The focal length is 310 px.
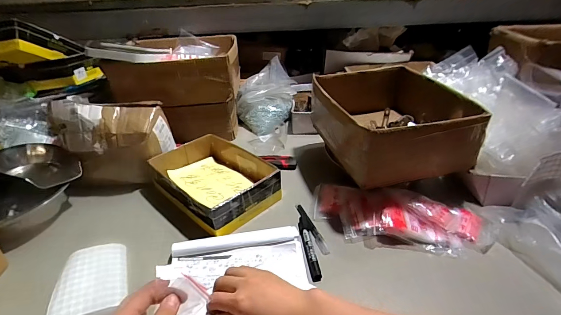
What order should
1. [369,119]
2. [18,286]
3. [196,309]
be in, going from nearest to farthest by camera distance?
[196,309] → [18,286] → [369,119]

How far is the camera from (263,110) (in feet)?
2.99

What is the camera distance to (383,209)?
1.860ft

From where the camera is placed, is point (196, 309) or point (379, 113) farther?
point (379, 113)

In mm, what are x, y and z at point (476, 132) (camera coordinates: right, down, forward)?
(337, -42, 540)

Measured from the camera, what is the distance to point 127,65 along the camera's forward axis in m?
0.75

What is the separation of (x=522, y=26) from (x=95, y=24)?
1.14m

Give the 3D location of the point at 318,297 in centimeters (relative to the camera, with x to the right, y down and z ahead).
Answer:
(4.7, 17.2, 38.6)

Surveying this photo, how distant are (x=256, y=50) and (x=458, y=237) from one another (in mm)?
843

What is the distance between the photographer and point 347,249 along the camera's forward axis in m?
0.54

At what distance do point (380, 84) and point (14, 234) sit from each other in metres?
0.81

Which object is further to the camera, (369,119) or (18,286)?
(369,119)

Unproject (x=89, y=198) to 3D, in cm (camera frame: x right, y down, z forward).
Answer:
(-41.8, 9.0, 68.7)

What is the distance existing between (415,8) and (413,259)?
2.435 feet

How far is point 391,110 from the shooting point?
2.571 feet

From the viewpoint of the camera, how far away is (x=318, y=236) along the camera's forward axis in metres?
0.56

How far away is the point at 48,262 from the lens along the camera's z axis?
0.53m

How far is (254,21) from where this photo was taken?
932 mm

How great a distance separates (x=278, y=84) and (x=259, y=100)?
0.07 metres

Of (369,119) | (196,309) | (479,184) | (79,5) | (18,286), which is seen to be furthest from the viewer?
(79,5)

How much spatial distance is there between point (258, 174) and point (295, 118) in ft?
0.82

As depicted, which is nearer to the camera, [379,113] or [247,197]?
[247,197]

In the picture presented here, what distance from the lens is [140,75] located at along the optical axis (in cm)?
75.5
